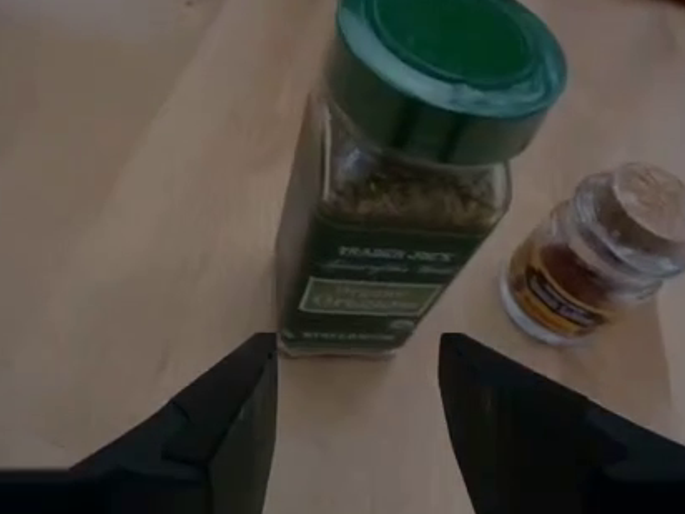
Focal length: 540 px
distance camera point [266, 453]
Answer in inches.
Depth: 3.6 in.

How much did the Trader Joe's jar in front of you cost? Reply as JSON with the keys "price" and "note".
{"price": null, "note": "The price can't be told from the photo."}

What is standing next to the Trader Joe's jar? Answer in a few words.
A smaller glass jar

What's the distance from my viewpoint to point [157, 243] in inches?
7.0 in.

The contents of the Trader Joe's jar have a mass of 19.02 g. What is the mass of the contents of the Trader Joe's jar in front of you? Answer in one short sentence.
The contents have a mass of 19.02 g.

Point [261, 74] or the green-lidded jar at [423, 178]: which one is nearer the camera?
The green-lidded jar at [423, 178] is nearer the lens.

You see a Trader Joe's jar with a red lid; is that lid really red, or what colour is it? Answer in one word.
Green

